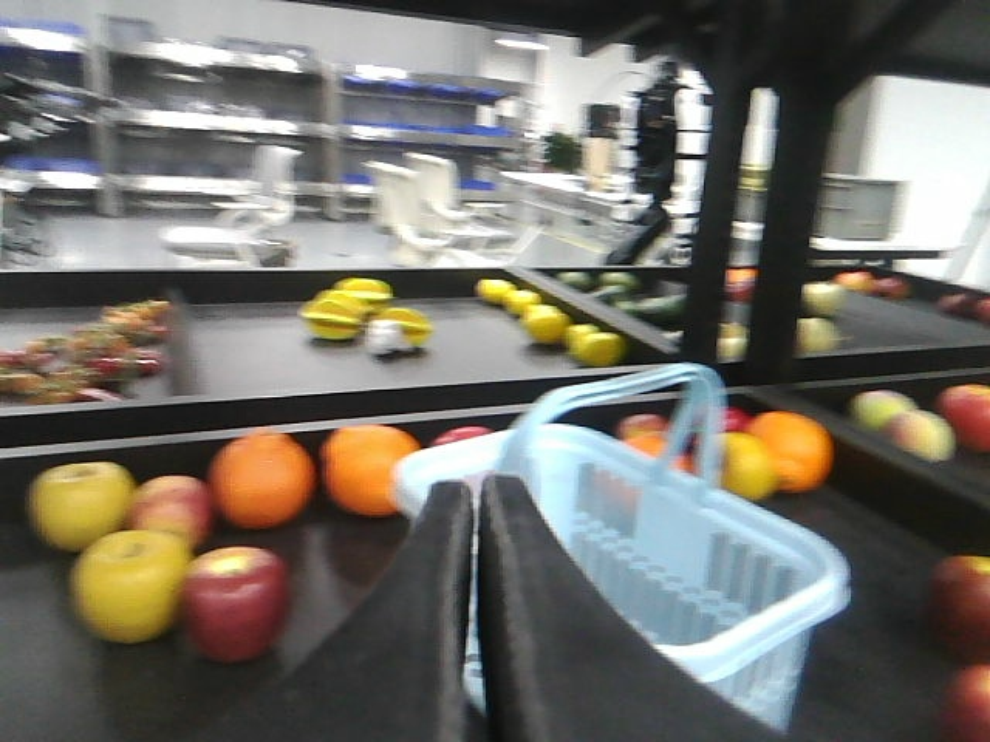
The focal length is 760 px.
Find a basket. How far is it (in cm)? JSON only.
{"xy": [727, 586], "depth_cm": 54.5}
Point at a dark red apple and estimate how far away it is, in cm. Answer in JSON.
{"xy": [961, 578], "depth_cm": 62.6}
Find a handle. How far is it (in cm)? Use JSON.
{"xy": [699, 408], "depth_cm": 55.1}
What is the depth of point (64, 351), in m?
1.179
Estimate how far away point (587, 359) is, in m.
1.310
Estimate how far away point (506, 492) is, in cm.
11.2
